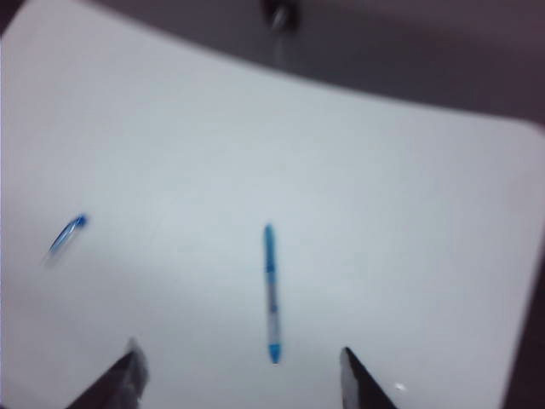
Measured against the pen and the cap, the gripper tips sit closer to the pen.
